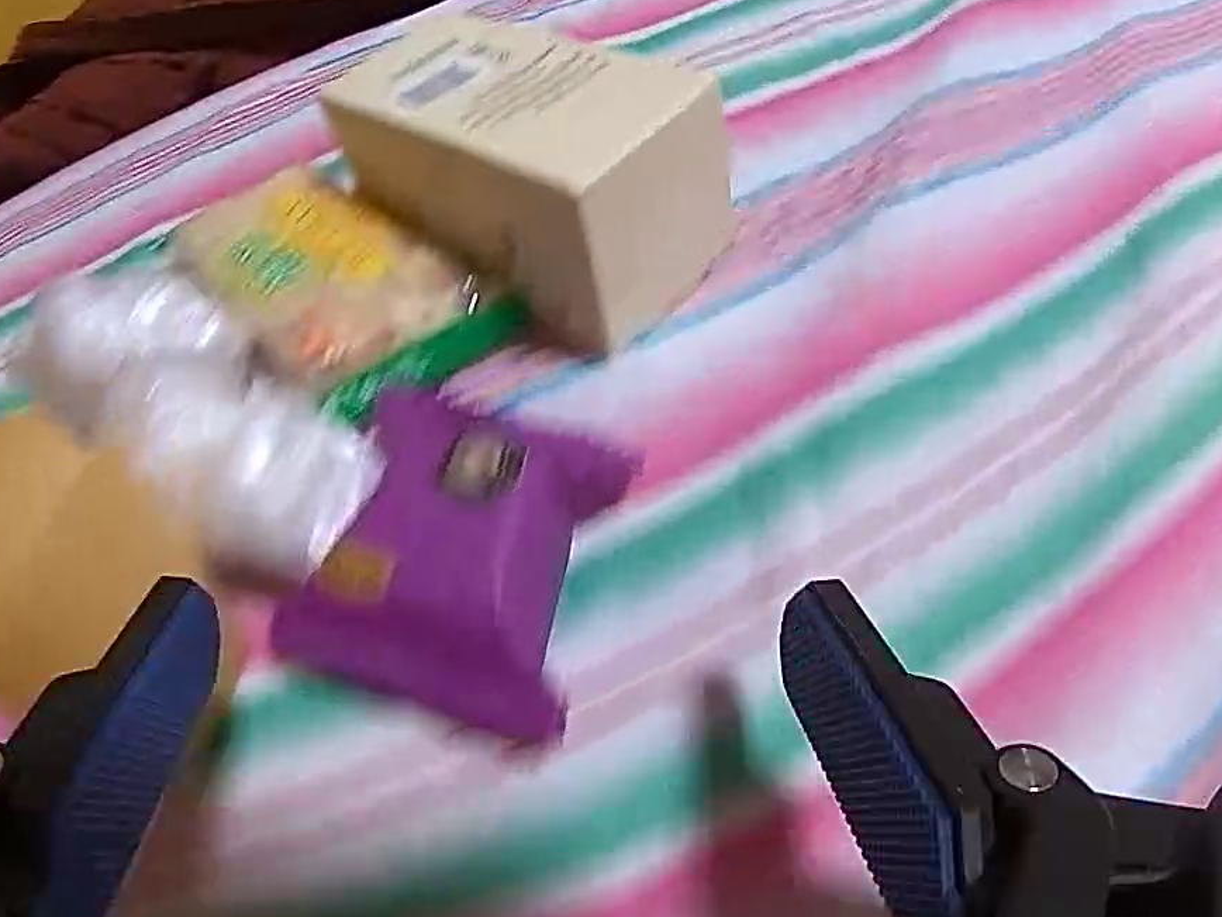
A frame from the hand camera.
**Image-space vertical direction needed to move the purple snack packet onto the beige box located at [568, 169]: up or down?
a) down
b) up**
b) up

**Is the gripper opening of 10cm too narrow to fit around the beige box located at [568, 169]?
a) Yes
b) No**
b) No

